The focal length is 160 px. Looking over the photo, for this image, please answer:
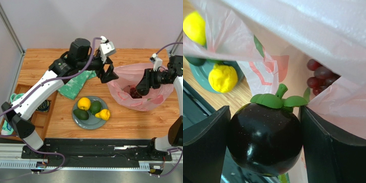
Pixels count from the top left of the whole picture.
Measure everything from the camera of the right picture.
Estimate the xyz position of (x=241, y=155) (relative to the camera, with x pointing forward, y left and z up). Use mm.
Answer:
(119, 25, -47)

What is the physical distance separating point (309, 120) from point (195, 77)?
1.422 feet

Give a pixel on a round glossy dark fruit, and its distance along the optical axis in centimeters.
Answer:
(264, 139), 11.7 centimeters

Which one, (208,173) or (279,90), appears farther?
(279,90)

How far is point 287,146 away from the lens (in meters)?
0.12

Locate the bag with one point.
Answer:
(340,49)

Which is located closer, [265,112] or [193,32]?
[265,112]

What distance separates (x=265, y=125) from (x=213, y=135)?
0.124 ft

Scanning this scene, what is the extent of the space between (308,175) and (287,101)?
0.06m

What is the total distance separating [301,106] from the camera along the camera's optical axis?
0.14m

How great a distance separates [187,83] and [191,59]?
13.7 cm

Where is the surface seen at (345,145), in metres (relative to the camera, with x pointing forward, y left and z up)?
(0.063, -0.027, -0.020)

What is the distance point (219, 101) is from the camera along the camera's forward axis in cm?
45.6

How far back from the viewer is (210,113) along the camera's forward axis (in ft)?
1.59

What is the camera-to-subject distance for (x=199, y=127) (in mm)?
93

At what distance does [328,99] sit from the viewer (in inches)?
6.66

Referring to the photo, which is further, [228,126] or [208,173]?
[228,126]

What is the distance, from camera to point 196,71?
0.46m

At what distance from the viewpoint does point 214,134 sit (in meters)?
0.10
